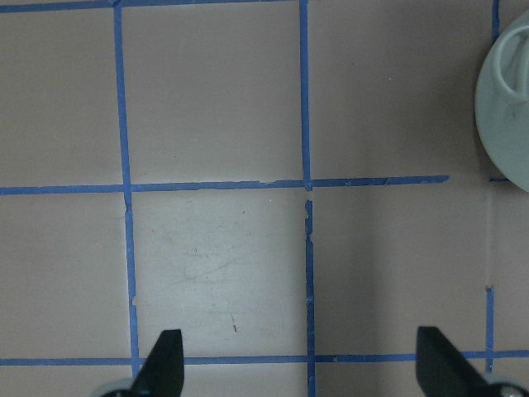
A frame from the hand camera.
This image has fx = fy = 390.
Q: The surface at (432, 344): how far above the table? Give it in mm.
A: 370 mm
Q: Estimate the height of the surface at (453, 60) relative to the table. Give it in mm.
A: 0 mm
